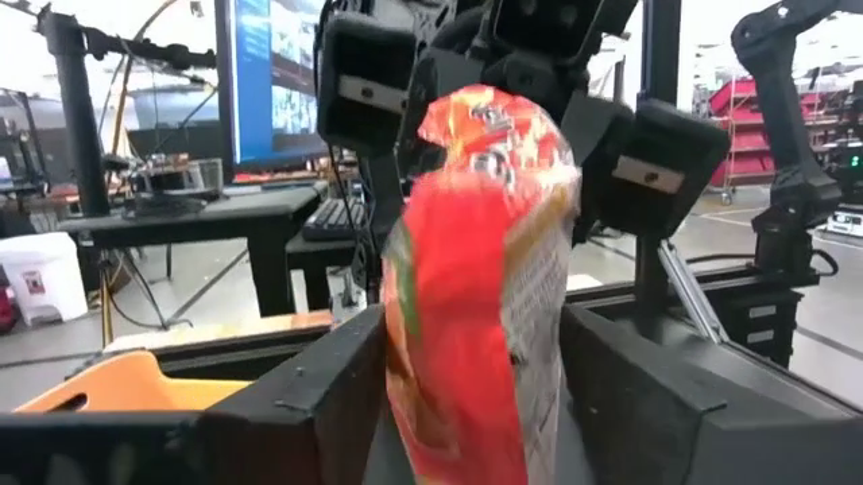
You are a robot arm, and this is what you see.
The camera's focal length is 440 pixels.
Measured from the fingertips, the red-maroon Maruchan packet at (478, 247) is 3.7 cm away.
